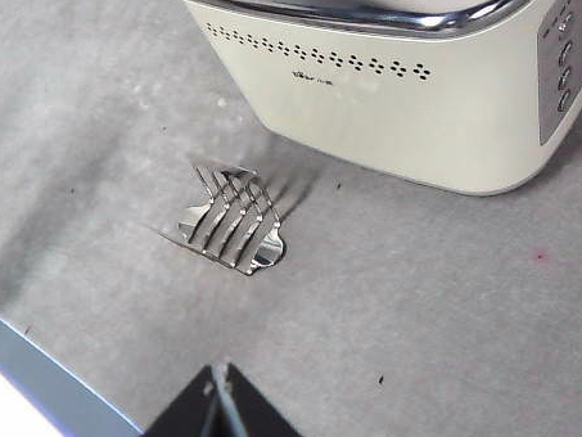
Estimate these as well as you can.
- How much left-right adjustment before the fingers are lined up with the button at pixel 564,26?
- right 7.0 inches
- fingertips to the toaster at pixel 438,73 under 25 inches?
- yes
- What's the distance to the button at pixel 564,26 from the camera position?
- 11.8 inches
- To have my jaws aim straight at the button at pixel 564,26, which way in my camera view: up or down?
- up
